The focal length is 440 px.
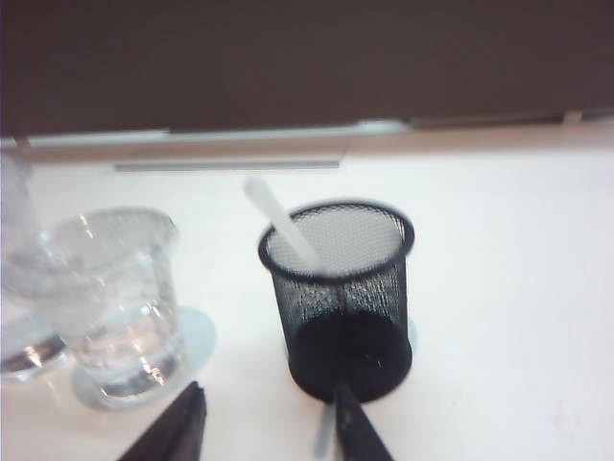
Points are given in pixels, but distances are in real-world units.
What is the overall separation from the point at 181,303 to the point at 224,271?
0.171 feet

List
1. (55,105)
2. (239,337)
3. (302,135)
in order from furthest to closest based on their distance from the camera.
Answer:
(55,105) → (302,135) → (239,337)

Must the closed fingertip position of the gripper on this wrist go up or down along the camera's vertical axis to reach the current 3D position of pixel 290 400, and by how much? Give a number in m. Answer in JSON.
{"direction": "down", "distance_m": 0.070}

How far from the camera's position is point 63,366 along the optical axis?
325 mm

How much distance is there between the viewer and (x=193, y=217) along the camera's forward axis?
0.521 m

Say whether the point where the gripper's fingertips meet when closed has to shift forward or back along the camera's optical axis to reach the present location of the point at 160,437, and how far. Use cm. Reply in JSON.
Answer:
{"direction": "back", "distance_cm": 1.7}

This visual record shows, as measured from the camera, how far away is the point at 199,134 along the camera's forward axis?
0.812m

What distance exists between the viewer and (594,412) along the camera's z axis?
243 millimetres

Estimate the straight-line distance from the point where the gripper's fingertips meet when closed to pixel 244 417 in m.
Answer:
0.191

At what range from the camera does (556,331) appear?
29.9 cm

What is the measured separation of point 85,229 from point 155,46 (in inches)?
21.36

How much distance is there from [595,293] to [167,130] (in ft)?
2.329

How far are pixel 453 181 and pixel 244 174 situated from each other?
285 millimetres

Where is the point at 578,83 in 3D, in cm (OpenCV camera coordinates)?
(37.3, -20.5, 61.5)

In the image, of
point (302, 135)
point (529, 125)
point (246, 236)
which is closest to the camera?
point (246, 236)

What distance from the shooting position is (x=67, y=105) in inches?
32.09

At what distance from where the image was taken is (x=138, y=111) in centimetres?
79.0

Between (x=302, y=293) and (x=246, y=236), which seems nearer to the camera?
(x=302, y=293)

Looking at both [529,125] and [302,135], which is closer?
[529,125]

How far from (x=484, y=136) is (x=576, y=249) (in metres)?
0.306

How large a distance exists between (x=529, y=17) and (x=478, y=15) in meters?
0.065

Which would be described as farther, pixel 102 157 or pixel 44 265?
pixel 102 157

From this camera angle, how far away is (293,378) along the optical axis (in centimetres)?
28.9

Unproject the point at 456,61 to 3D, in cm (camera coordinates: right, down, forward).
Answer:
(20.7, -24.1, 63.3)

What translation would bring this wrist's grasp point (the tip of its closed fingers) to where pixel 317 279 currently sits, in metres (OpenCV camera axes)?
(0.011, -0.011, 0.130)

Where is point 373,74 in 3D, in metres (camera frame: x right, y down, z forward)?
(0.093, -0.236, 0.667)

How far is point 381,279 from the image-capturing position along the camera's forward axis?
235 millimetres
